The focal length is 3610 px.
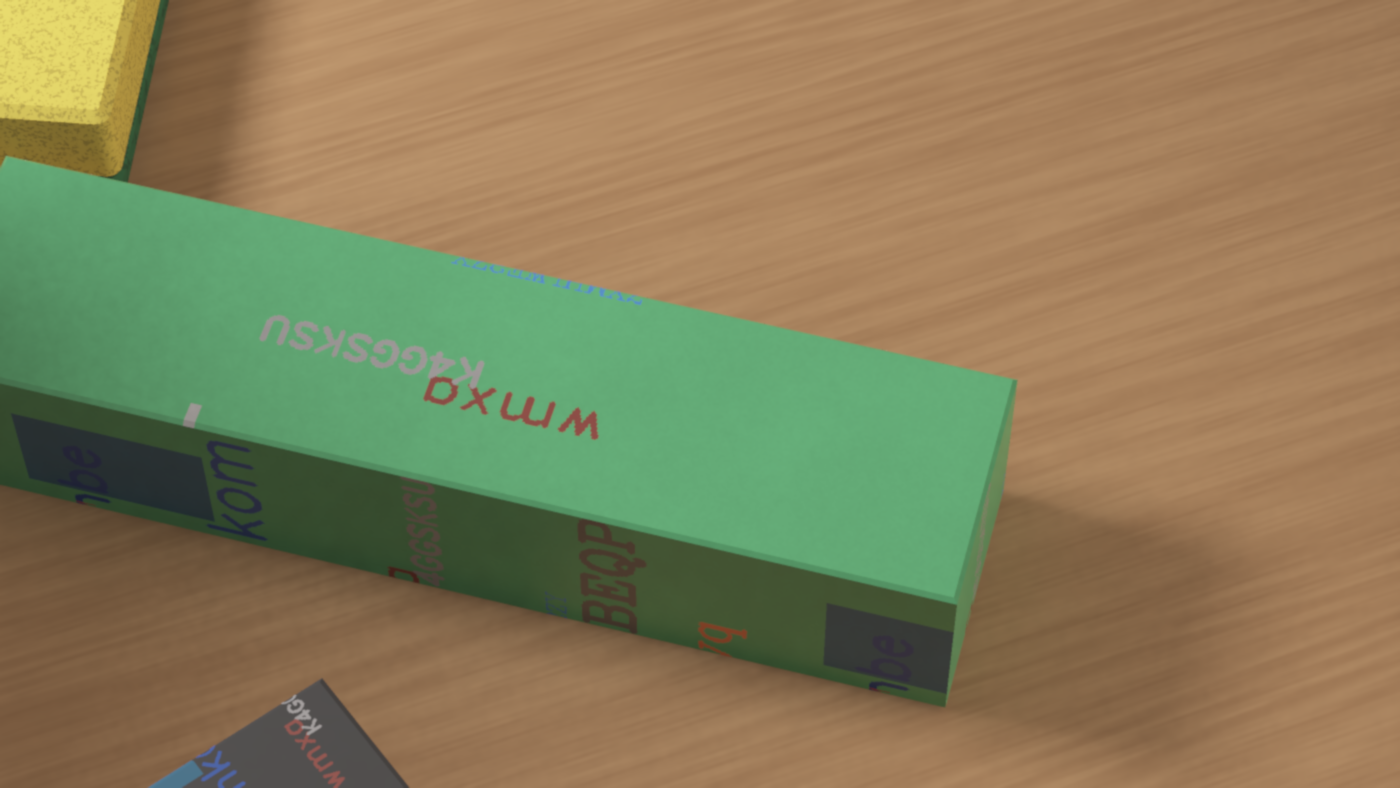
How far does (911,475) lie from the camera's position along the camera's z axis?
63.6 centimetres

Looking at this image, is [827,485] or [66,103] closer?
[827,485]

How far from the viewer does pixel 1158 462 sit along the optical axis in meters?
0.683

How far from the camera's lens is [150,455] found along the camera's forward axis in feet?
2.149

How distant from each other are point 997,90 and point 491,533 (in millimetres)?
158

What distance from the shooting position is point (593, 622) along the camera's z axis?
2.169ft

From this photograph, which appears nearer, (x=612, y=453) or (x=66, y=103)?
(x=612, y=453)

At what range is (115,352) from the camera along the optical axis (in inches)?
25.63

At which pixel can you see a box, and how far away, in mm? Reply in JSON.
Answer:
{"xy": [496, 431], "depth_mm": 641}

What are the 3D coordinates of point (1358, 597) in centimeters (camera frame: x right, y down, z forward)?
(12.2, 3.8, 66.6)

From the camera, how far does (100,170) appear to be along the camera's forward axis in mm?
710

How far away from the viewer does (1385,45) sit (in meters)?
0.740

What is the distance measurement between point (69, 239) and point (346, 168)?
0.075 metres

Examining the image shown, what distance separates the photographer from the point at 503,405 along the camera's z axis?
645 mm

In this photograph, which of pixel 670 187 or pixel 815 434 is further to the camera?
pixel 670 187

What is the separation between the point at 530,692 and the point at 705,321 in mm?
75

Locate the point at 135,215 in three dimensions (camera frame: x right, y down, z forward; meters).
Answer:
(-0.105, -0.033, 0.668)

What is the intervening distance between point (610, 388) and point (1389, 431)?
153 millimetres
